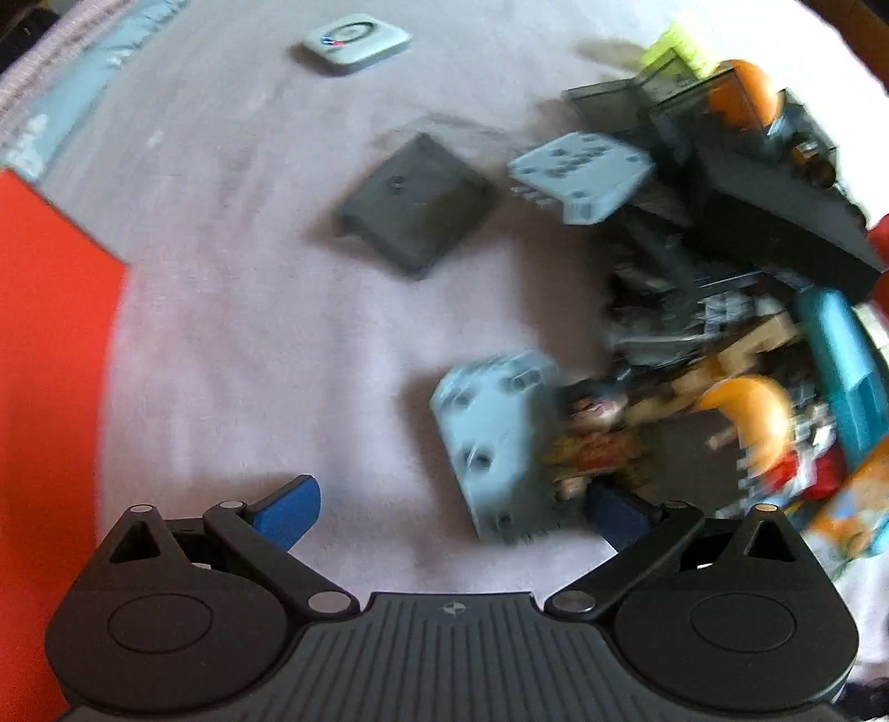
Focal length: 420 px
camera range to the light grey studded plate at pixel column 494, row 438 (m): 0.147
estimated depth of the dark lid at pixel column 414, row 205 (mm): 173
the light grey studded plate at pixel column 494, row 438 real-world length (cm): 6.8
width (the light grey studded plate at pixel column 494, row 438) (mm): 40
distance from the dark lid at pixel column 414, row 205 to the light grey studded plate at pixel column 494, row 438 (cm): 10.7
